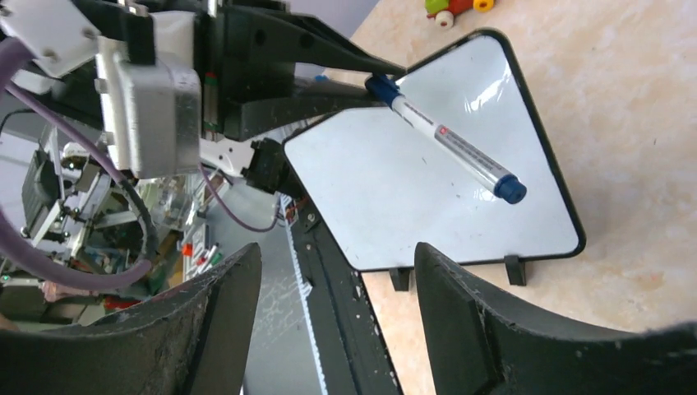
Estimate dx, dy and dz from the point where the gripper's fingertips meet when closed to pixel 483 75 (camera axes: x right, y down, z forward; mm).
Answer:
(110, -119, 129)

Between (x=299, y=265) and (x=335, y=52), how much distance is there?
1.593ft

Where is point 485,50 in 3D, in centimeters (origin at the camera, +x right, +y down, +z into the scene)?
(10.4, -11.4, 26.9)

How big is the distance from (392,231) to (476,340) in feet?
1.137

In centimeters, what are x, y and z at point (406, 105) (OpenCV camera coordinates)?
(3.2, -5.2, 19.8)

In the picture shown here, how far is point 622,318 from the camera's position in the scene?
11.65 inches

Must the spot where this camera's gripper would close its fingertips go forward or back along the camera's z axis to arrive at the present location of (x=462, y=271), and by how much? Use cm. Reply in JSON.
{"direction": "back", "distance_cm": 4.3}

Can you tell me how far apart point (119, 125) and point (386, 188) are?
11.79 inches

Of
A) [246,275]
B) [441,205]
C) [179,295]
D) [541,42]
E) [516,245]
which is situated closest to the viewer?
[179,295]

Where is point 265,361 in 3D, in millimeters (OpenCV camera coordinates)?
(-145, 283, 621)

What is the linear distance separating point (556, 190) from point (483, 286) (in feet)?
0.786

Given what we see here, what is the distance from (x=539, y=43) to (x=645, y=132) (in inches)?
6.82

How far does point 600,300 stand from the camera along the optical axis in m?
0.311

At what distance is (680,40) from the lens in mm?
328

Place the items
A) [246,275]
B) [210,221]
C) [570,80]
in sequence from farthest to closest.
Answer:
[210,221]
[570,80]
[246,275]

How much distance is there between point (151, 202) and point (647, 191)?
3.567ft

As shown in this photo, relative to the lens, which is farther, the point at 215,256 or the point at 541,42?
the point at 215,256

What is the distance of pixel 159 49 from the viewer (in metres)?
0.145

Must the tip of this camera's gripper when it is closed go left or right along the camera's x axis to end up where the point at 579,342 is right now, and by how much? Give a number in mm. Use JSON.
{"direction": "right", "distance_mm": 33}

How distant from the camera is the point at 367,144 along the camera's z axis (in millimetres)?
378

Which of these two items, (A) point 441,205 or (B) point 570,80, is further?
(B) point 570,80

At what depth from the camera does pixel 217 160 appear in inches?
21.65

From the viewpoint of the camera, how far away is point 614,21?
376 mm

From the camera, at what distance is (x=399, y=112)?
0.663 feet

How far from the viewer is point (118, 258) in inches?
141.38

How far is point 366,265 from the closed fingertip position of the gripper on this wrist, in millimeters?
345
